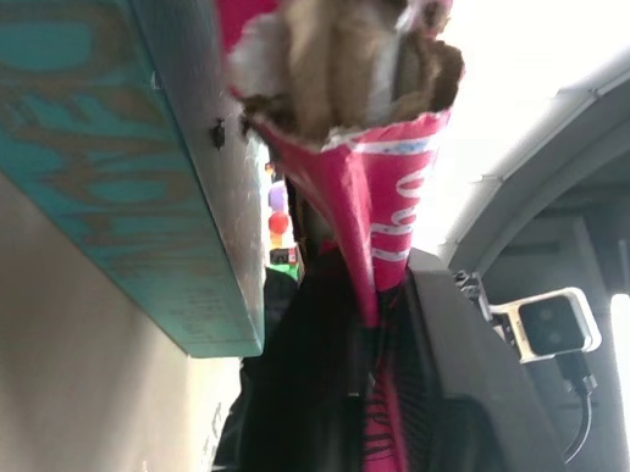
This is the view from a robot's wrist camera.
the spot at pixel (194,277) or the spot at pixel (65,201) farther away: spot at pixel (194,277)
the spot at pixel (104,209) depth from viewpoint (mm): 82
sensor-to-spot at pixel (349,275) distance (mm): 70
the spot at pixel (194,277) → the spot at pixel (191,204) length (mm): 29
